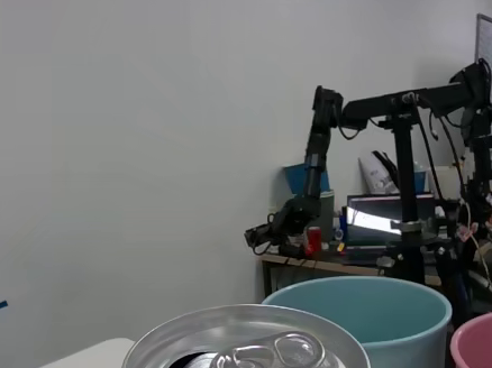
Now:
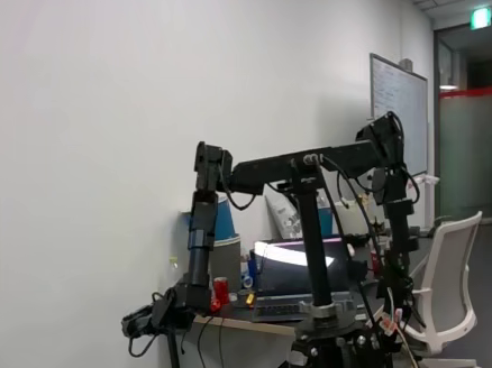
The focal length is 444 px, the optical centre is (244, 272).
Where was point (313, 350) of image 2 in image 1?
[400, 255]
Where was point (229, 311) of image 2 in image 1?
[321, 256]
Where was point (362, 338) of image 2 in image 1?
[442, 249]
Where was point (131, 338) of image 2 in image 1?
[254, 246]
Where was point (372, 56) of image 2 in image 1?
[479, 17]
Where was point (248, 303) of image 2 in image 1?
[339, 251]
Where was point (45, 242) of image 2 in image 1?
[171, 184]
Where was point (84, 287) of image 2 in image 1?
[199, 226]
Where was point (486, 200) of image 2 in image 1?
out of view
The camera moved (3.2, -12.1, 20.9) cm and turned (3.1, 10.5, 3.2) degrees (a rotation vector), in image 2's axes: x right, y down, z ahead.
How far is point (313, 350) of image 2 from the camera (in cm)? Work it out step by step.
In image 1: (400, 255)
Lens distortion: small
Corrected for the turn = (400, 255) rotated by (-3.1, -10.5, -3.2) degrees = (313, 273)
Disparity in y = 273 − 350 = -77 px
Pixels from centre = 273 − 272 = 1 px
Depth = (focal length × move down − pixels from centre × move ahead) / disparity = (444 × (-12.1) − 1 × 20.9) / (-77) = (-5372.4 − 20.9) / (-77) = -5393.3 / (-77) = 70.0 cm
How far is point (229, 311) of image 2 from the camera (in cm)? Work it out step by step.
In image 1: (321, 256)
Lens distortion: small
Corrected for the turn = (321, 256) rotated by (-3.1, -10.5, -3.2) degrees = (239, 278)
Disparity in y = 278 − 311 = -33 px
Pixels from centre = 278 − 272 = 6 px
Depth = (focal length × move down − pixels from centre × move ahead) / disparity = (444 × (-12.1) − 6 × 20.9) / (-33) = (-5372.4 − 125.4) / (-33) = -5497.8 / (-33) = 166.6 cm
